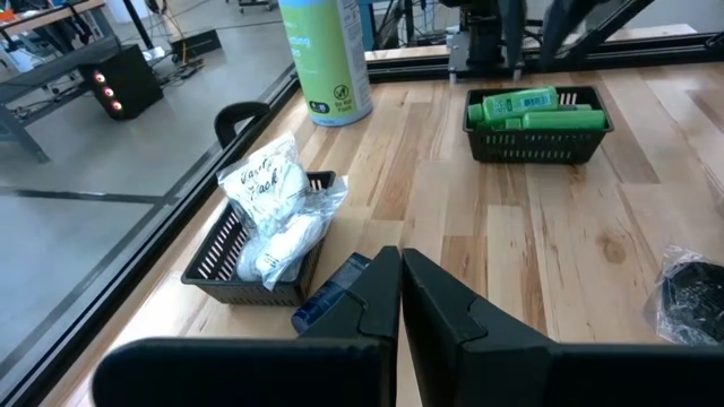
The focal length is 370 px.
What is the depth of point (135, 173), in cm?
252.2
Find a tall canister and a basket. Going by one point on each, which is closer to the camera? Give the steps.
Tall canister: at (322, 26), depth ≈ 50.7 cm
Basket: at (209, 273), depth ≈ 35.4 cm
Comparison: 35.4 < 50.7
Answer: basket
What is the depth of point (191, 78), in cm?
394.6
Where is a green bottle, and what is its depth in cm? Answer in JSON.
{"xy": [509, 105], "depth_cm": 43.2}
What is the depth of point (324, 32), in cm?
51.2
